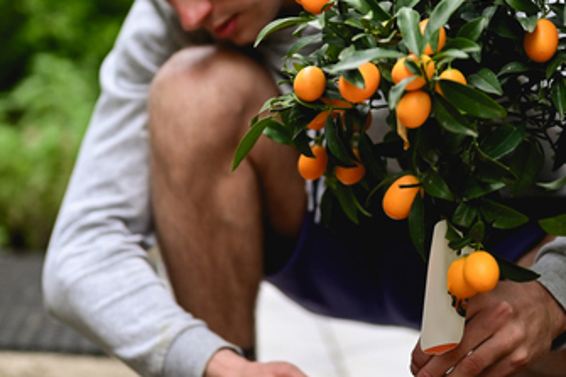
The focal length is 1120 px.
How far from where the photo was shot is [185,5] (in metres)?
1.63

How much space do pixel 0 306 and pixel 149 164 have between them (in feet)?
5.92

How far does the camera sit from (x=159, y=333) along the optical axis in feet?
5.08

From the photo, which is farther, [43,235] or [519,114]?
[43,235]

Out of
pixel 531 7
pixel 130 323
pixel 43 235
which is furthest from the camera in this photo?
pixel 43 235

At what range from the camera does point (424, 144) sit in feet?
3.63

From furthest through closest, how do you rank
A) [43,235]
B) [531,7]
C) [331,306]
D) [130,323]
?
1. [43,235]
2. [331,306]
3. [130,323]
4. [531,7]

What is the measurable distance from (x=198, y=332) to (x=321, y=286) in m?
0.34

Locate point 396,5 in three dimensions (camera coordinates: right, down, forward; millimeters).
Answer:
(112, -180, 1095)

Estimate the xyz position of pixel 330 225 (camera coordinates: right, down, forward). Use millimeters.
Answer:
(56, 44, 1327)

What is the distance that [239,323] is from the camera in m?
1.72

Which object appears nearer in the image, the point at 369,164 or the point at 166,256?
the point at 369,164

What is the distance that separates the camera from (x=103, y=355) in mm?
2943

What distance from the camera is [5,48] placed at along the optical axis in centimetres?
613

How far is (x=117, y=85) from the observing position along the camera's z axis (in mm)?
1828

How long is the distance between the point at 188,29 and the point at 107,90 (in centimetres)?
24

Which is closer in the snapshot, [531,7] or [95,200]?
[531,7]

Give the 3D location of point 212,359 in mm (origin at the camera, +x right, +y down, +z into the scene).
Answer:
(-94, 225, 1491)

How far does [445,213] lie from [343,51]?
218mm

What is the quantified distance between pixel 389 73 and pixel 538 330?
37 centimetres

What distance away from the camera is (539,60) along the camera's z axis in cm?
110

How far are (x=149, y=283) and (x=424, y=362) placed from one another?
1.63 ft

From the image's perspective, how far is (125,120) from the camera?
179 cm
